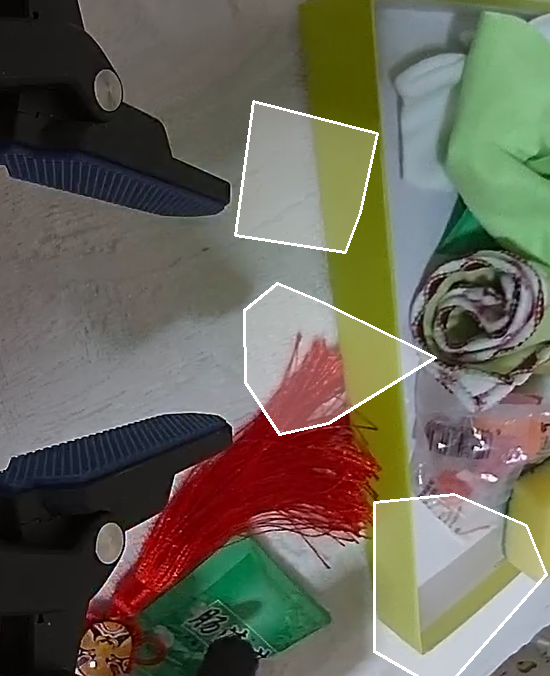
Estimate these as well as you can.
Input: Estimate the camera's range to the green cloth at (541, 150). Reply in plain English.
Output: The green cloth at (541, 150) sits about 16.5 cm away.
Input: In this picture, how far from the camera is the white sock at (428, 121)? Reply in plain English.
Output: Somewhere near 16.6 cm.
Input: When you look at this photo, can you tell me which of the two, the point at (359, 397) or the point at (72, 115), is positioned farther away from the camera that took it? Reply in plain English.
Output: I'd go with the point at (359, 397).
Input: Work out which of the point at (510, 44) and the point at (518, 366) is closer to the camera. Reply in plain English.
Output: The point at (510, 44), I think.
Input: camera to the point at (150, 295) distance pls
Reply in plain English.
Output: It's 16.1 cm away.
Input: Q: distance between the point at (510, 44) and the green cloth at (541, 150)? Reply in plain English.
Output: Just about 3.8 cm.
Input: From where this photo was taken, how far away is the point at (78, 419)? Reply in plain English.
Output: Its depth is about 15.9 cm.
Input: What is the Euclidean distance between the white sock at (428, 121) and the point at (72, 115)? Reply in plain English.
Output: Around 12.6 cm, point to point.
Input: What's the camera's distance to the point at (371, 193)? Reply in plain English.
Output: Around 15.2 cm.
